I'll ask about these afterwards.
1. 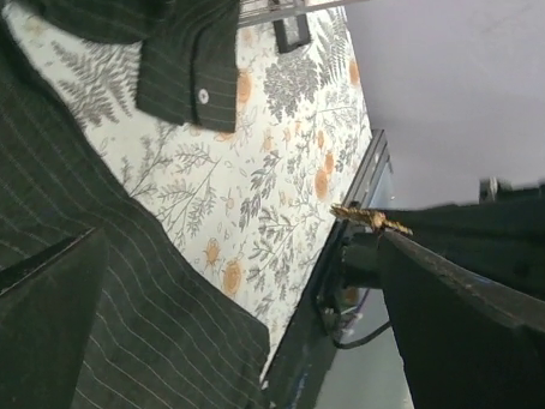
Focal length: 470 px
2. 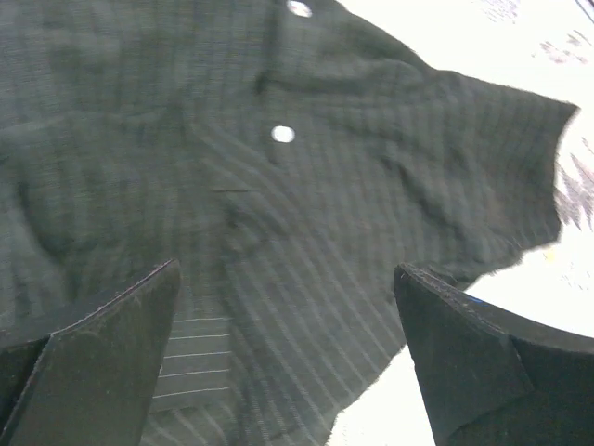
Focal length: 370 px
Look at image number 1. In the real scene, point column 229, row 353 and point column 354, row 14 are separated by 53.4 cm, point to point.
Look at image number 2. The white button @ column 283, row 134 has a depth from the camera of 25.5 cm.
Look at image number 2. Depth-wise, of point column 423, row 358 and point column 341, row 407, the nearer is point column 423, row 358.
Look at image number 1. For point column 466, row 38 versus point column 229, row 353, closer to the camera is point column 229, row 353.
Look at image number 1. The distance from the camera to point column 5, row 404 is 8.5 cm.
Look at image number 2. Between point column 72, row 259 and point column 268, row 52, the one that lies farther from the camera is point column 268, row 52.
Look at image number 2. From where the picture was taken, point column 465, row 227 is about 25.9 cm away.
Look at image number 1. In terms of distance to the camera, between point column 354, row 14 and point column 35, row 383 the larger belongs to point column 354, row 14.
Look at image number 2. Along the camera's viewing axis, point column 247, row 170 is 23.8 cm out.
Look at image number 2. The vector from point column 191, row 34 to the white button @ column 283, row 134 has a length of 8.4 cm.
